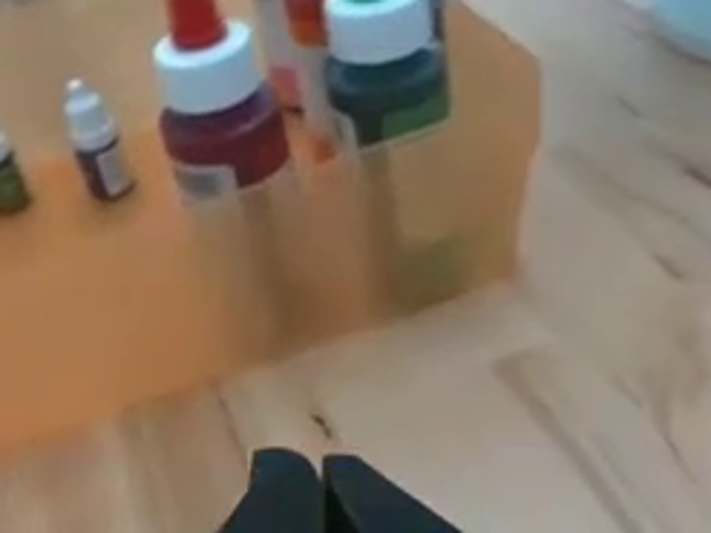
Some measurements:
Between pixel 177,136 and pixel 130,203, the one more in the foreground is pixel 177,136.
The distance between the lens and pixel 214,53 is 24.0 cm.
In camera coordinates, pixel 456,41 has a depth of 29.9 cm.
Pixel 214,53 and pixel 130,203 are 14.3 cm apart.
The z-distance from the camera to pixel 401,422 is 26.7 cm.
